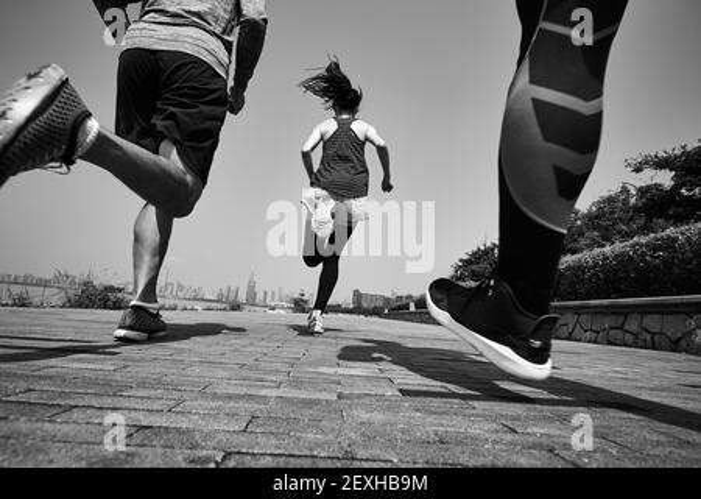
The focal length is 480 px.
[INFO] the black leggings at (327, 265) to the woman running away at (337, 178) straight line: 52 cm
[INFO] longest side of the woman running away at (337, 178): 163 cm
